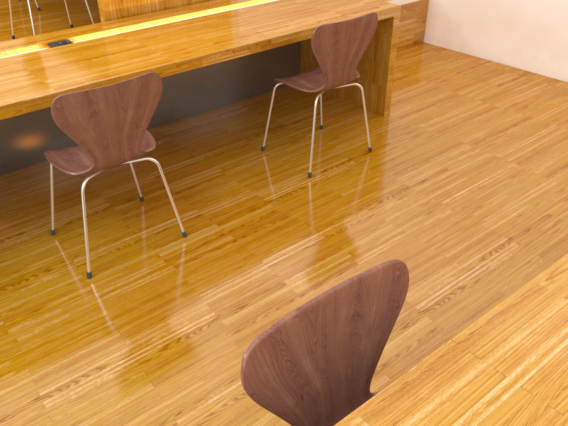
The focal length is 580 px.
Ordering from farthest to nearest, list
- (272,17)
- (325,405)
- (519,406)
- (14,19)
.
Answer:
(14,19) > (272,17) > (325,405) > (519,406)

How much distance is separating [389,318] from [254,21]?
2.05 metres

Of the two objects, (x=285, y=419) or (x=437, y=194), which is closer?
(x=285, y=419)

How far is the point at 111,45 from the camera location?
2.49 m

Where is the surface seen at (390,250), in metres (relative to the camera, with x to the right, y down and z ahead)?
(0.41, 0.15, 2.25)

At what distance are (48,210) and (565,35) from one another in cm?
321

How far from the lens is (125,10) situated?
9.46 feet

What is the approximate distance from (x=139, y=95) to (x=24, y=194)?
1.02 m

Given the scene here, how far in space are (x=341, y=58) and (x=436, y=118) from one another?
97cm

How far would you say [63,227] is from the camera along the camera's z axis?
239cm

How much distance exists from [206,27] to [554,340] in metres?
2.18

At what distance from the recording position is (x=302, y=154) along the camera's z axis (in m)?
2.93

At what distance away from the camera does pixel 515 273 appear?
2.14 m

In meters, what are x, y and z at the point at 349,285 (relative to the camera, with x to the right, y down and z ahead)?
(0.11, 0.13, 1.02)

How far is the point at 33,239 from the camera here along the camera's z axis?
232cm

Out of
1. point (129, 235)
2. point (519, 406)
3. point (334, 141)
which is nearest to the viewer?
point (519, 406)

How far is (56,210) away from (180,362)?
110cm

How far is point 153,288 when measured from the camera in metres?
2.06

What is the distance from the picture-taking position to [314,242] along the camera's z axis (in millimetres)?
2301

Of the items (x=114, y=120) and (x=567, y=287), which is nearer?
(x=567, y=287)

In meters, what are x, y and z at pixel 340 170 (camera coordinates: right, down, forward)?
(0.27, -0.20, 2.79)

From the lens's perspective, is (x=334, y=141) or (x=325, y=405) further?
(x=334, y=141)

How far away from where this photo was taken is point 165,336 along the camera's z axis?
73.3 inches
